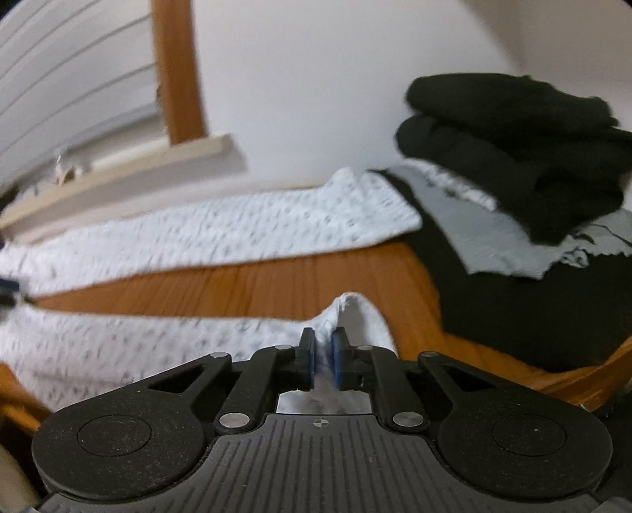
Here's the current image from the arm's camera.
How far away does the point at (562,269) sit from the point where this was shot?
20.0 cm.

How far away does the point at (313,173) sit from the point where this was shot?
49.5 cm.

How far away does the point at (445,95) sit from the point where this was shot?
29.3 cm.

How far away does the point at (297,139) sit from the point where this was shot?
46.3 cm.

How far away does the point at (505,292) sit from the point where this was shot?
19.0 cm.

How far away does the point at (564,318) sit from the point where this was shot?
16.2 cm.

